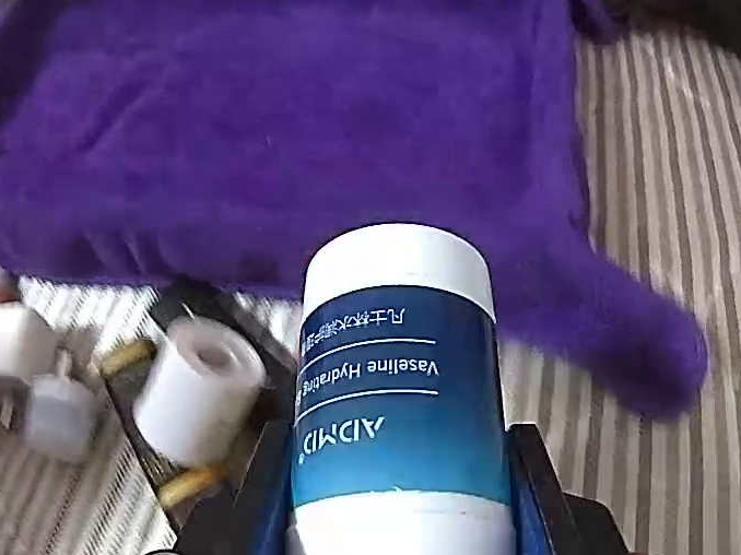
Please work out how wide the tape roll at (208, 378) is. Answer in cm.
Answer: Approximately 2.9 cm
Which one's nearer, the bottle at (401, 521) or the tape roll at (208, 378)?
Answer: The bottle
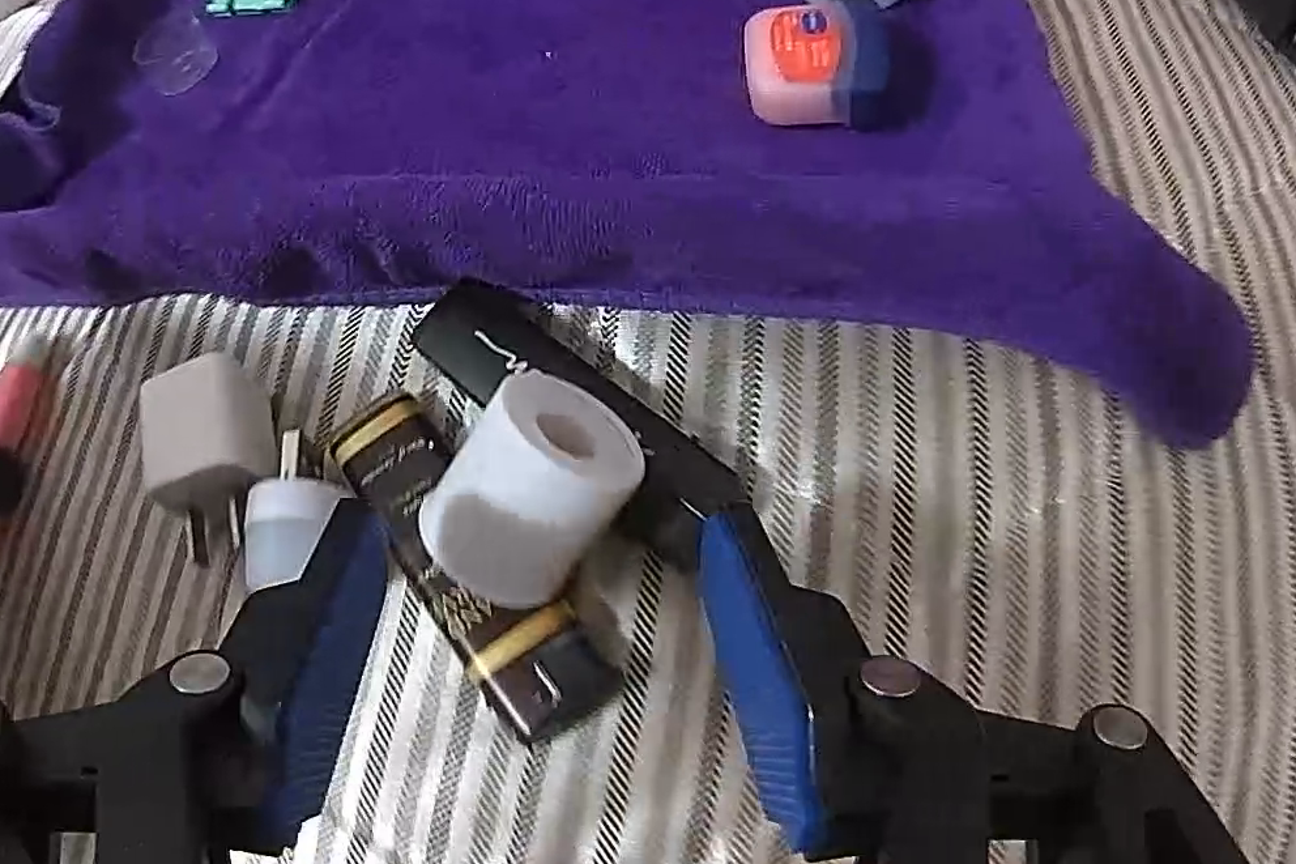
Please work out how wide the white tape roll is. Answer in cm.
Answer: Approximately 2.6 cm
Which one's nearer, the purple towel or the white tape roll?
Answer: The white tape roll
